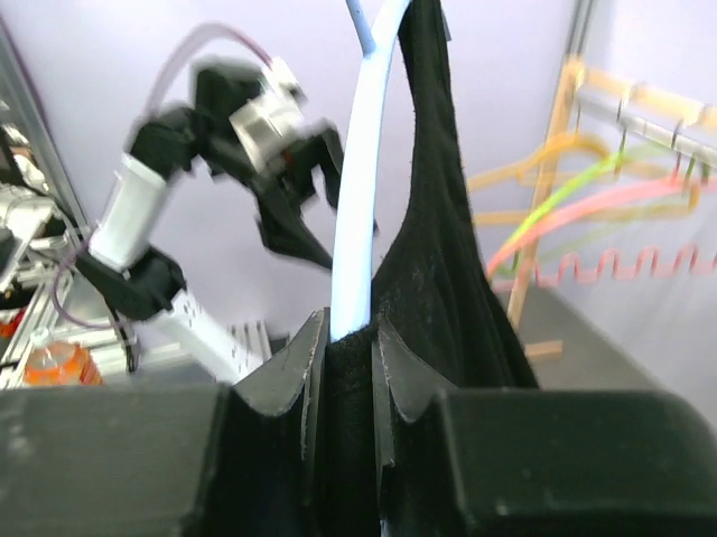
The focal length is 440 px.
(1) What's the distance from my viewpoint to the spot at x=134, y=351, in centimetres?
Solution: About 96.2 cm
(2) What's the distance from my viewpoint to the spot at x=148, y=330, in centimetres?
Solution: About 97.6 cm
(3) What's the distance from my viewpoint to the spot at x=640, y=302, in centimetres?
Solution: About 89.8 cm
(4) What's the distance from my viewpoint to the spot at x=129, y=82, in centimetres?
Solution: About 73.8 cm
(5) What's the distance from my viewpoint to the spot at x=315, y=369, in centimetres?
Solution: About 9.2 cm
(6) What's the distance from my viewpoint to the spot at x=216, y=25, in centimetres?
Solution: About 71.8 cm
